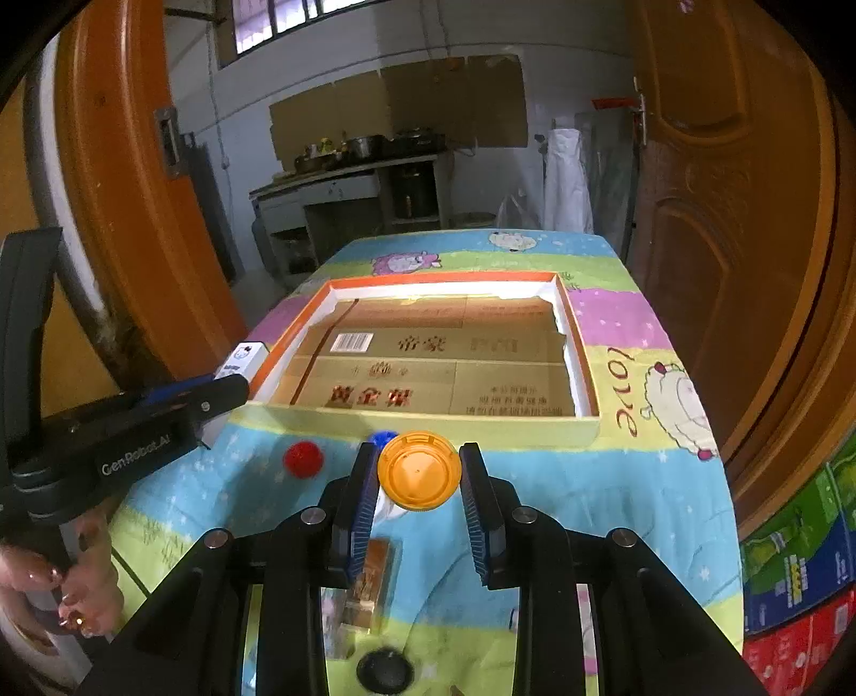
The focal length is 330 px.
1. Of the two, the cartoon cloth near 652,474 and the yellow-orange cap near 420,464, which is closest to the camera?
the yellow-orange cap
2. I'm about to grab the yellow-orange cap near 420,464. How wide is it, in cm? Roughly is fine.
approx. 3 cm
